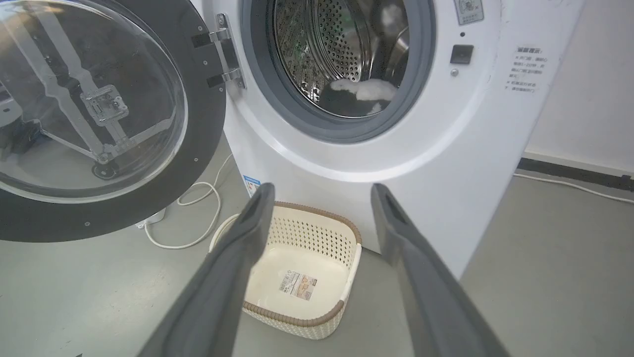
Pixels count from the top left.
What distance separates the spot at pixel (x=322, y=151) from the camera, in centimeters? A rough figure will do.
51
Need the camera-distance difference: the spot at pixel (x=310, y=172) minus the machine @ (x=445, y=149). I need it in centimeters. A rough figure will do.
20
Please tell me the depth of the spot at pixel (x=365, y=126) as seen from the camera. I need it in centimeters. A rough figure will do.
42
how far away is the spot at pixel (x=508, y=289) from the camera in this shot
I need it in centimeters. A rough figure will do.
52
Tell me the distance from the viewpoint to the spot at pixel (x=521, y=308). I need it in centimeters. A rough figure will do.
48
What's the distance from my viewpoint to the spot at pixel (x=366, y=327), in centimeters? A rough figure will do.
50
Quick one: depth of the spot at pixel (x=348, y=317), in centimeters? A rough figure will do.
52
